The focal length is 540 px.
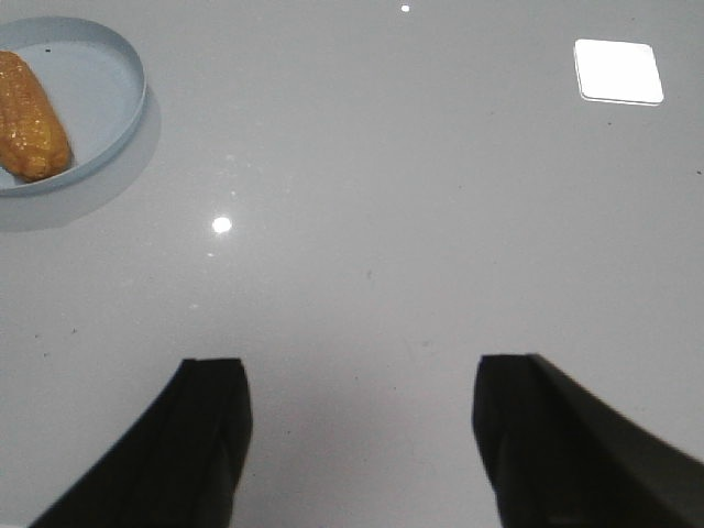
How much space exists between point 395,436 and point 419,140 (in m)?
0.234

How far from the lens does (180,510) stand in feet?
0.238

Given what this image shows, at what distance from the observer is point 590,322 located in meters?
0.370

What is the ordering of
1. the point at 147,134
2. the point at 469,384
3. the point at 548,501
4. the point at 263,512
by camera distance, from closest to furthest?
the point at 548,501 → the point at 263,512 → the point at 469,384 → the point at 147,134

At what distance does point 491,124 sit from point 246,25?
0.242 m

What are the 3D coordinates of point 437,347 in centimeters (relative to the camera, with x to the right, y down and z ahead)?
(5.9, 6.3, 35.9)

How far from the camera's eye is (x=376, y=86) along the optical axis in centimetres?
47.1

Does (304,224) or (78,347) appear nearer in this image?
(78,347)

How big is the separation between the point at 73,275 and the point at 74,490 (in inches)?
13.33

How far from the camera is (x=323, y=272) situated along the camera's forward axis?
38.3 cm

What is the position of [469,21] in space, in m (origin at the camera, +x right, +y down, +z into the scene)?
(0.114, -0.217, 0.515)

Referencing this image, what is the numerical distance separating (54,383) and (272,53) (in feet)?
1.049

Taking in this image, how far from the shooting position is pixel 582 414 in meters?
0.087

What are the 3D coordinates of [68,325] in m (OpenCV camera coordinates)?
(-0.184, 0.049, 0.360)

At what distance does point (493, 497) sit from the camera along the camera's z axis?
0.314m

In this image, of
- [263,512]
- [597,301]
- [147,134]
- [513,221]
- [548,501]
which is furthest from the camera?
[147,134]

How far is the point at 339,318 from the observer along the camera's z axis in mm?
367

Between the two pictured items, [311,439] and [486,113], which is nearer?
[311,439]

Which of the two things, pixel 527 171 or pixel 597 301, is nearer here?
pixel 597 301

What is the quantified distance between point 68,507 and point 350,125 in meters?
0.403

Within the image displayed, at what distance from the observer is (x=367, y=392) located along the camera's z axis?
1.127 ft

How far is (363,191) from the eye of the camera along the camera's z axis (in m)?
0.417

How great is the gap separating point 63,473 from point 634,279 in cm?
38.9
